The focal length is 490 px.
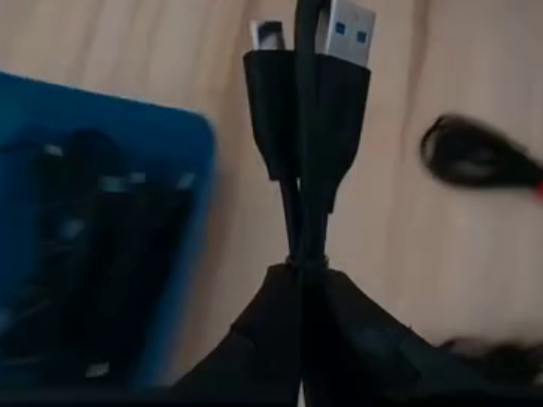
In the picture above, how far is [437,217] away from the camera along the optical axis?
13.80 inches

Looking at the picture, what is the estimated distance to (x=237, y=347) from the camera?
6.9 cm

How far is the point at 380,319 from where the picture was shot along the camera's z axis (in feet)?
0.262

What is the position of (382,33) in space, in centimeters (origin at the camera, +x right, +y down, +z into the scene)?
(8.8, -13.5, 38.8)

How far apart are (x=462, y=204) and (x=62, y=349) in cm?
29.6

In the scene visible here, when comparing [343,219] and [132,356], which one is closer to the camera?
[132,356]

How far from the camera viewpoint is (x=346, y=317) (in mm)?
80

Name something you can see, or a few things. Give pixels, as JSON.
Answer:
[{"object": "cable", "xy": [308, 83]}]

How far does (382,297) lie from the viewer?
1.111 feet

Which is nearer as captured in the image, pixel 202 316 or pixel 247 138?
pixel 202 316

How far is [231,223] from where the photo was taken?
1.162 feet

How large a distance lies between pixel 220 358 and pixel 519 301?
32.7cm

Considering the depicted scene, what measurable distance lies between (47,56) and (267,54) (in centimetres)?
34.6

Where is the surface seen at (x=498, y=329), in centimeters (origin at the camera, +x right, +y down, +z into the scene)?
(15.7, 8.7, 33.1)

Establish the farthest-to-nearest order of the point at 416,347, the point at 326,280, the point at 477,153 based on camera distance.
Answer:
the point at 477,153 → the point at 326,280 → the point at 416,347

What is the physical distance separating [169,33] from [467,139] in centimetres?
24.6

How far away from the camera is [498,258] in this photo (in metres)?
0.342

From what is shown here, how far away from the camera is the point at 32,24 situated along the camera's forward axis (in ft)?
1.312
